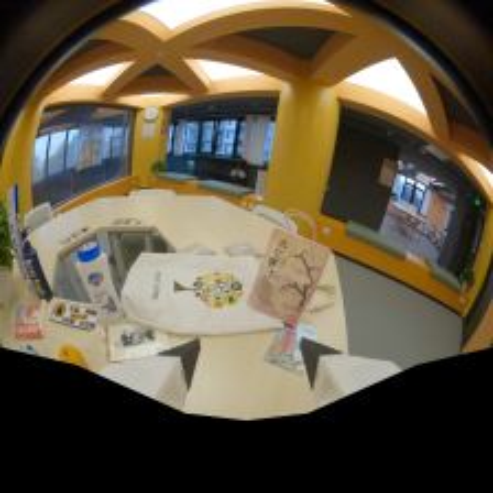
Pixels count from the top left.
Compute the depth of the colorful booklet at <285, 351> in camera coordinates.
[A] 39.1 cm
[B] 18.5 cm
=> [A]
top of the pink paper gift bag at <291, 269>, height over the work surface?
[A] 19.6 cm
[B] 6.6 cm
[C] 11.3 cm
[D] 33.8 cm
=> [A]
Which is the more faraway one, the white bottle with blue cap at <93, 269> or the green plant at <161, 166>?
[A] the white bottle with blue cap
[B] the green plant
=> [B]
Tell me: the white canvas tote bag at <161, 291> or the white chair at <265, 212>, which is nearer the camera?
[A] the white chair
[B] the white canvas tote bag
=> [B]
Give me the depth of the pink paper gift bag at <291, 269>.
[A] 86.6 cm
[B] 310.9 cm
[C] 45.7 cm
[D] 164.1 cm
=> [C]
